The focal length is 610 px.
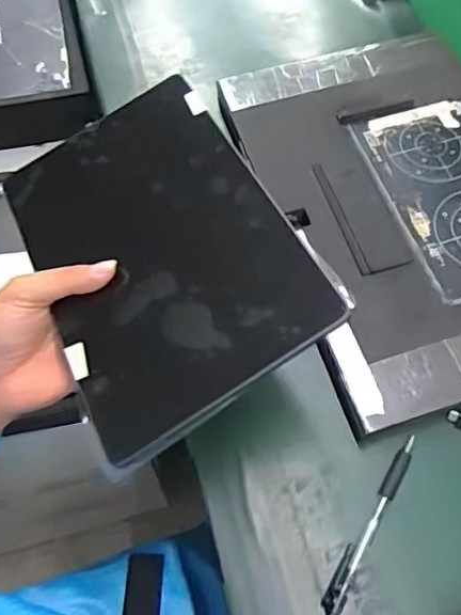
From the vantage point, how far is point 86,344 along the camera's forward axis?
0.39 metres

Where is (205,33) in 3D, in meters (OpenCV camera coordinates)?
(-0.029, -0.311, 0.664)

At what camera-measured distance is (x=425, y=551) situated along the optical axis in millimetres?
437

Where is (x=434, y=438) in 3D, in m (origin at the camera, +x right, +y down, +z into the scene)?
(0.157, 0.100, 0.468)

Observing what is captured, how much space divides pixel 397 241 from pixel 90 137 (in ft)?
0.88

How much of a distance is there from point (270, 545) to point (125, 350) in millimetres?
175

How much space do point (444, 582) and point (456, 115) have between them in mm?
412

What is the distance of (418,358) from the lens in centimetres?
47.0

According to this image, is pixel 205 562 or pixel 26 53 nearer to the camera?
pixel 205 562

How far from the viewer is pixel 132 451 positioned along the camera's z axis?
366mm

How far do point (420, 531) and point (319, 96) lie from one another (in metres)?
0.40

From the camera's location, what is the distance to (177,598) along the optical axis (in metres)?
0.59

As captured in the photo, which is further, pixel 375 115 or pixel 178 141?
pixel 375 115

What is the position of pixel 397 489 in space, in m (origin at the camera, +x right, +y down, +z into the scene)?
(0.122, 0.132, 0.451)

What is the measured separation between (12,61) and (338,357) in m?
0.56

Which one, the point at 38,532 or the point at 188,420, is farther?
the point at 38,532

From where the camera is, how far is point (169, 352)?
38.1 cm

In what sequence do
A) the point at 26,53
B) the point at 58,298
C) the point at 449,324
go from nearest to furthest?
the point at 58,298
the point at 449,324
the point at 26,53

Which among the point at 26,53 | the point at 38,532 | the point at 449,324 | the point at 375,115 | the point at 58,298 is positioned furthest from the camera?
the point at 38,532

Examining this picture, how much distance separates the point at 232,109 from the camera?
59.2 centimetres

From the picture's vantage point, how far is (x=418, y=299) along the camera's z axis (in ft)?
1.60

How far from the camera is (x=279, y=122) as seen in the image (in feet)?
1.90

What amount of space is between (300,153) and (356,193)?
2.66 inches
